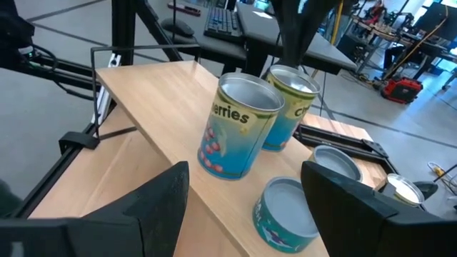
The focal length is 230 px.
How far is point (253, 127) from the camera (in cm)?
21.7
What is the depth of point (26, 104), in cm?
152.1
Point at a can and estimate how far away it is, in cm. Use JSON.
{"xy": [248, 103], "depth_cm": 22.1}
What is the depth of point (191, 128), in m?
0.31
